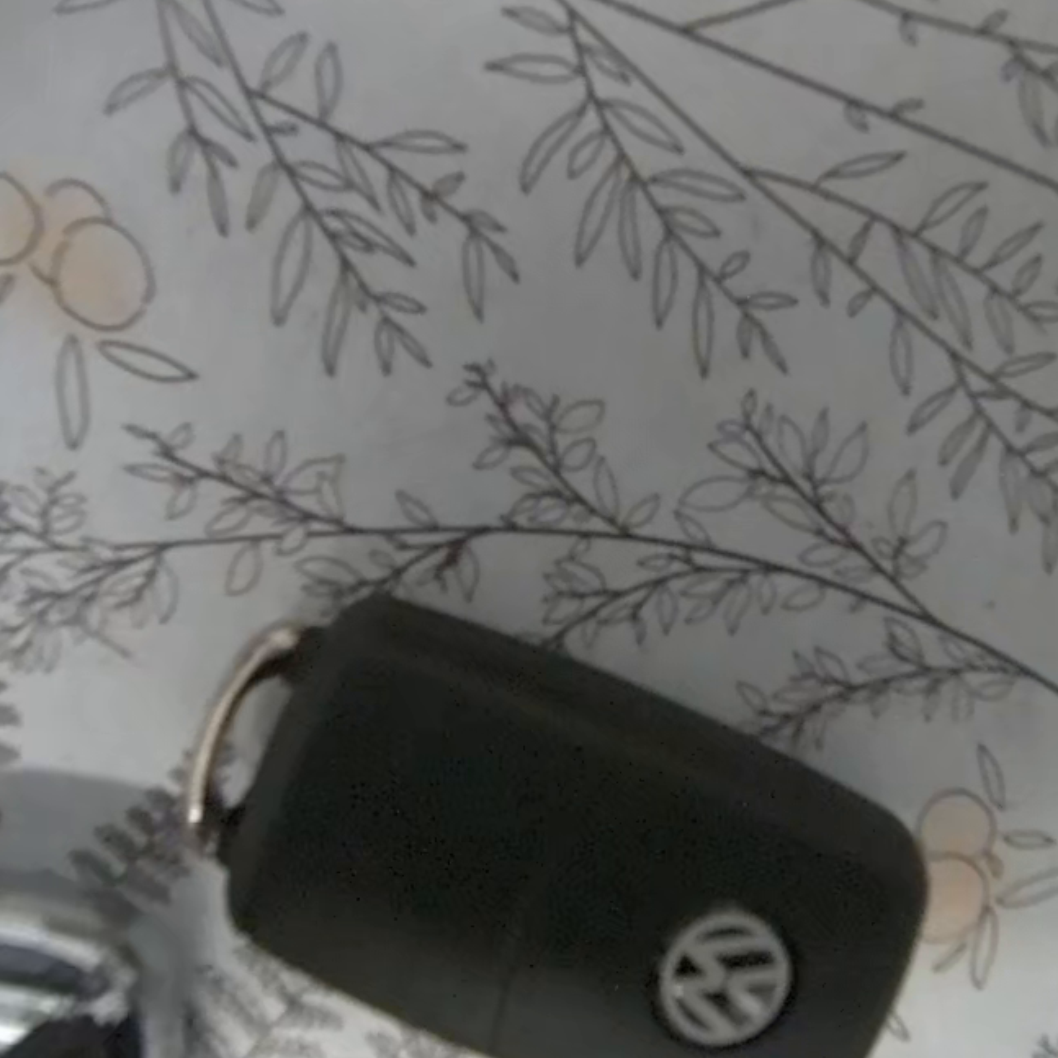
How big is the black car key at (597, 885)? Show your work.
Physical size ≈ 7.1 cm
Endpoints: (206, 723), (888, 1007)
Apparent size = √((888 − 206)² + (1007 − 723)²) = 739 px
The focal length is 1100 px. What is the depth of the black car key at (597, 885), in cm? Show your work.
Depth = focal length × physical size / apparent size = 1100 × 7.1 / 739 = 10.6 cm
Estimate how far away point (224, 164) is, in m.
0.103
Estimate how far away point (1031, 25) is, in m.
0.111
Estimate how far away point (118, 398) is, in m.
0.105
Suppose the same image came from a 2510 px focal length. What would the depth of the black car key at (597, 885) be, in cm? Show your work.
Depth = focal length × physical size / apparent size = 2510 × 7.1 / 739 = 24.1 cm
